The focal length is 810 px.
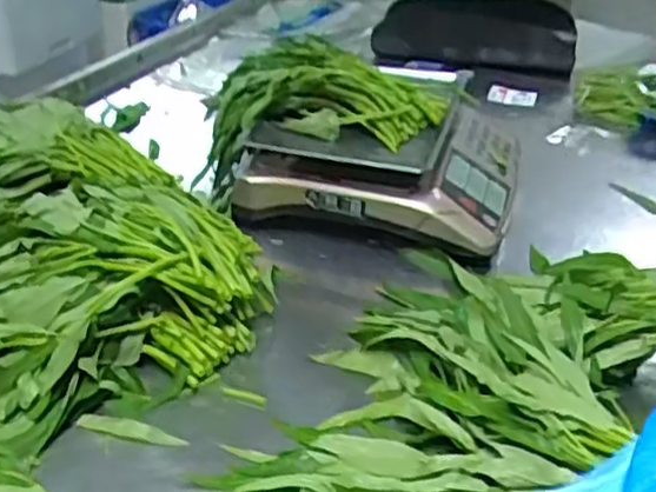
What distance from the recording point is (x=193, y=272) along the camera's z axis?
2.577ft

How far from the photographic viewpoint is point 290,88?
0.982 meters

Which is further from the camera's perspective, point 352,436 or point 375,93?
point 375,93

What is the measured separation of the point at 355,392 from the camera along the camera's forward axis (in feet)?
2.675

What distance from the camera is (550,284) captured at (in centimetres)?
94.3

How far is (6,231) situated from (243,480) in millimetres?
373

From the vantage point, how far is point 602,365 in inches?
31.68

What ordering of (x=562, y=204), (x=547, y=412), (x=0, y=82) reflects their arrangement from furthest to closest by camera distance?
1. (x=0, y=82)
2. (x=562, y=204)
3. (x=547, y=412)

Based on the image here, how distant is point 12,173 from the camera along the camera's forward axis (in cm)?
101.5

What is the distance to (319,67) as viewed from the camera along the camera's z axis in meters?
0.976

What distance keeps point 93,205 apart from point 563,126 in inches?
33.83

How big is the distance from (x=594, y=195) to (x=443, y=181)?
0.395m

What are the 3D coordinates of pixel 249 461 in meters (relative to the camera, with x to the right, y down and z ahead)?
(-0.070, 0.191, 0.714)

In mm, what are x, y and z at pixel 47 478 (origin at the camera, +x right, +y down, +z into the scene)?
(-233, 194, 667)

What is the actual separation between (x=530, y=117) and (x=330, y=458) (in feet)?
2.736

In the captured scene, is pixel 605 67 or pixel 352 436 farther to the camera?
pixel 605 67

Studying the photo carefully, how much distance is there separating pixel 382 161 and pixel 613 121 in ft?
2.008

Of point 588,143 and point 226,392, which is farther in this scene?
point 588,143

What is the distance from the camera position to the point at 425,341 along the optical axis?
813mm

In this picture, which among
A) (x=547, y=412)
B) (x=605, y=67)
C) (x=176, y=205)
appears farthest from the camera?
(x=605, y=67)

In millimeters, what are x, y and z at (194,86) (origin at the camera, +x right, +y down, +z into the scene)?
(-216, -259, 1306)

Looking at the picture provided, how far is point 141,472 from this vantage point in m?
0.701

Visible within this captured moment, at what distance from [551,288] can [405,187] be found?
20.4cm
